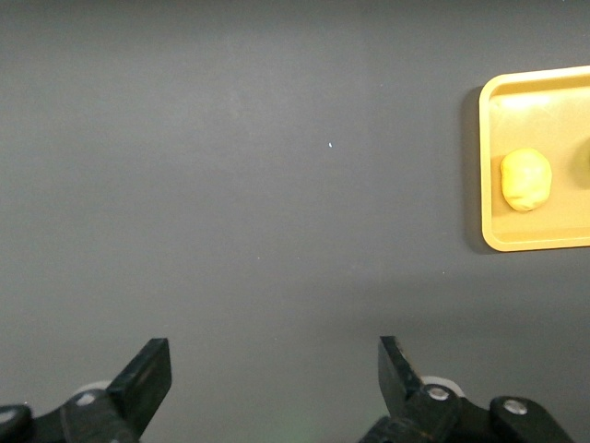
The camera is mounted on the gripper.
Guess how far the point near [525, 180] is from the lens. Answer in mm.

about 509 millimetres

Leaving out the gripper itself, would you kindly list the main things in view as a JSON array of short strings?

["yellow tray", "rounded yellow lump", "grey surface"]

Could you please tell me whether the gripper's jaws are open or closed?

Open, set wide apart

Find the distance between the point at [507, 135] and the point near [525, 180]. Answer in mm.

about 87 millimetres

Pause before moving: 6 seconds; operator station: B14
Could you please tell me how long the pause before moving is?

6 seconds

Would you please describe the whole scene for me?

The camera looks at a mostly bare grey surface, with two black gripper fingers at the bottom of the view. At the upper right, a yellow tray runs past the edge of the picture. A smooth, rounded yellow lump sits inside it.

